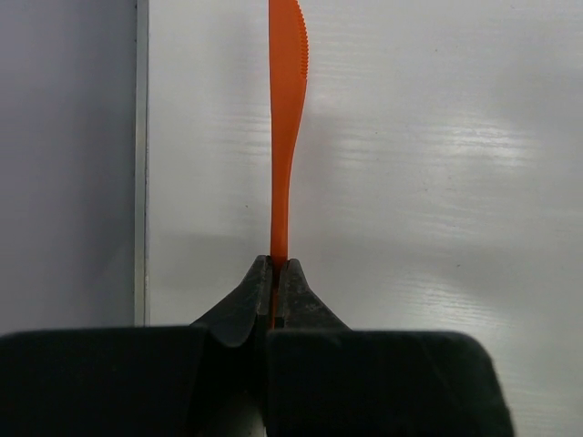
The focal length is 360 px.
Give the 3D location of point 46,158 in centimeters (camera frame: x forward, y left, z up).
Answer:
(15.0, 10.5, 2.8)

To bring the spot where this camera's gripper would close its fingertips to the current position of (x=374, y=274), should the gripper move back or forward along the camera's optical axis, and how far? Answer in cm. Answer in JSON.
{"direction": "forward", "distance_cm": 3.0}

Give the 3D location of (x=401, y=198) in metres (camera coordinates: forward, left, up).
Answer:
(0.171, -0.052, 0.012)

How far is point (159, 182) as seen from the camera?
0.174 m

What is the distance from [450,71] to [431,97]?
0.014m

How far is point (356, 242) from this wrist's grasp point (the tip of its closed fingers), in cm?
4.6

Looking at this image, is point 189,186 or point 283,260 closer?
point 283,260

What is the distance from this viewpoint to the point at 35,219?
147mm

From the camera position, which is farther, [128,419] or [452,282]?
[452,282]

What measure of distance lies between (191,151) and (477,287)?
6.17 inches

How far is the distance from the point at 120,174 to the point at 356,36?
133 millimetres

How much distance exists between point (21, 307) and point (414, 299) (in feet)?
0.581

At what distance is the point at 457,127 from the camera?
0.164 meters

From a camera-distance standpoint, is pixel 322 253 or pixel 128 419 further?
pixel 322 253

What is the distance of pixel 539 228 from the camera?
17.1 centimetres

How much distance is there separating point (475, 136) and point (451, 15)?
0.176 feet

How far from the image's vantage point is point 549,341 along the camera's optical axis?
7.17 inches

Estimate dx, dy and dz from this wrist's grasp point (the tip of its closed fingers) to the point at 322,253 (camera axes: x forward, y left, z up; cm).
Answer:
(2.9, -2.0, 0.1)

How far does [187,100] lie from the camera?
0.166 meters

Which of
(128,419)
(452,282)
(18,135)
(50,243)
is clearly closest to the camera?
(128,419)

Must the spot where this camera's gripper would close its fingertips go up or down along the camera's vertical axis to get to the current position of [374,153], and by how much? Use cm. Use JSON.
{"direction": "up", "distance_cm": 4.9}

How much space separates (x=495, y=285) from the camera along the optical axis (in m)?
0.178

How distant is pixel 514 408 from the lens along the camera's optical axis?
19.0 cm

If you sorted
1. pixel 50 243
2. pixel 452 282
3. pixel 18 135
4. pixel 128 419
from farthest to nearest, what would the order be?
1. pixel 452 282
2. pixel 50 243
3. pixel 18 135
4. pixel 128 419

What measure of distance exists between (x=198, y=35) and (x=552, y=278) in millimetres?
206

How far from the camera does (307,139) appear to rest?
168mm

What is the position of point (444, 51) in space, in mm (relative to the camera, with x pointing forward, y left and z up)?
(158, -67, 77)
